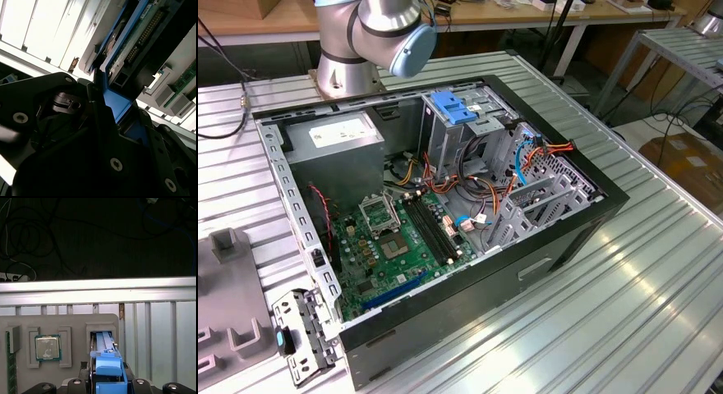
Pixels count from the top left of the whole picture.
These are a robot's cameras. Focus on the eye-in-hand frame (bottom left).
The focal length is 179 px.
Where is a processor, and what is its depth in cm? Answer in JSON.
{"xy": [47, 348], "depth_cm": 25.4}
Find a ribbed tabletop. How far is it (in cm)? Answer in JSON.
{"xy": [176, 339], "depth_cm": 27.6}
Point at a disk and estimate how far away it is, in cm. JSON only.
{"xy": [108, 368], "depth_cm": 12.4}
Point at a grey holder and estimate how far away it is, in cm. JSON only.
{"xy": [19, 323], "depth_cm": 26.5}
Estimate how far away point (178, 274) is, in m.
1.111
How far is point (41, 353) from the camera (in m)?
0.255
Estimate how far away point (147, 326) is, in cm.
27.6
